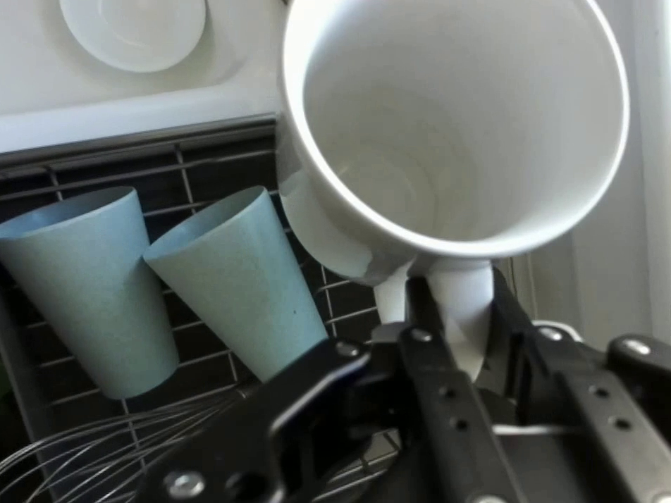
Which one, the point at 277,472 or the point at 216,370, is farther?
the point at 216,370

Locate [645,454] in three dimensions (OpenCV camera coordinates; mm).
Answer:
(47, 31, 77)

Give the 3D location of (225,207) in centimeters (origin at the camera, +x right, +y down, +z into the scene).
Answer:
(-8.1, -3.3, 39.0)

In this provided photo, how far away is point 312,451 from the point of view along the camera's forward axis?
107 mm

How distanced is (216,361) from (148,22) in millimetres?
371

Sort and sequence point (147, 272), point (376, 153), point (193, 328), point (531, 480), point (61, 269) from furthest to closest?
1. point (193, 328)
2. point (147, 272)
3. point (61, 269)
4. point (376, 153)
5. point (531, 480)

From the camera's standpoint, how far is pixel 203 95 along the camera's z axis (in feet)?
1.42

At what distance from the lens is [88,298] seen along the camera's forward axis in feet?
1.05

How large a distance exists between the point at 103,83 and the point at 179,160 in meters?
0.26

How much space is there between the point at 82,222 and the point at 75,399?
0.534 ft

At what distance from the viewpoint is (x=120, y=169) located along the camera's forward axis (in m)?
0.39

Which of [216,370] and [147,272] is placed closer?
[147,272]

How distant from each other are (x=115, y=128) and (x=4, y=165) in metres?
0.10

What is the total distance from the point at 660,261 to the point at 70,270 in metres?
0.33

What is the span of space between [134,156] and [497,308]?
309 millimetres

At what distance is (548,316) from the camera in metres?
0.42

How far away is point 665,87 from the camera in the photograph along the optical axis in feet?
0.84

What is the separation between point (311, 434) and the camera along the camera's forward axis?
0.345 ft

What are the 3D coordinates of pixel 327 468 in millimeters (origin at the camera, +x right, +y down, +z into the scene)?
(-2, 48, 114)

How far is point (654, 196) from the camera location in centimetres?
26.9

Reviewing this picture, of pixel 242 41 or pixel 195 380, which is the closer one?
pixel 195 380

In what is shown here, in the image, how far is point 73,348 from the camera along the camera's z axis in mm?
341

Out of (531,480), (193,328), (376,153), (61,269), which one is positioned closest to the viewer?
(531,480)
